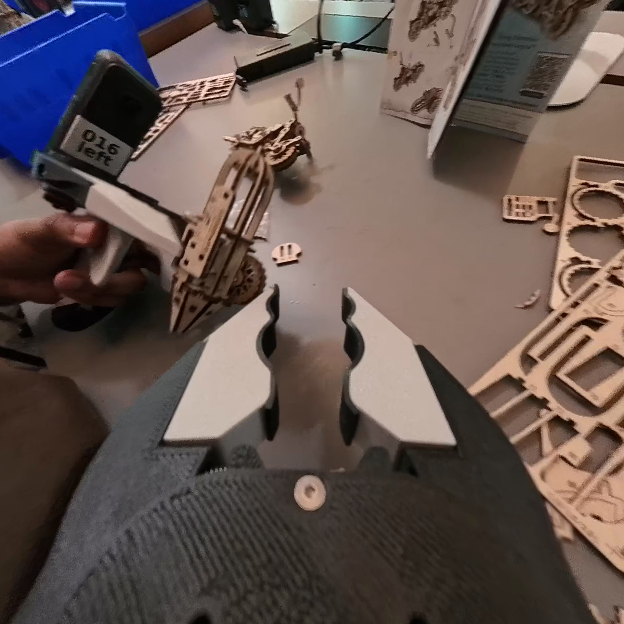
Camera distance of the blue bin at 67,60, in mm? 384 mm.
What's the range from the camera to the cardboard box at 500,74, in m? 0.245 m.
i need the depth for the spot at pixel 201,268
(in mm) 134 mm.
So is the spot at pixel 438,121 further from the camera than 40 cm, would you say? No.
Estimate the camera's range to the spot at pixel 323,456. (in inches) 6.3 in.
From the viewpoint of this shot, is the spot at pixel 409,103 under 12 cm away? No.
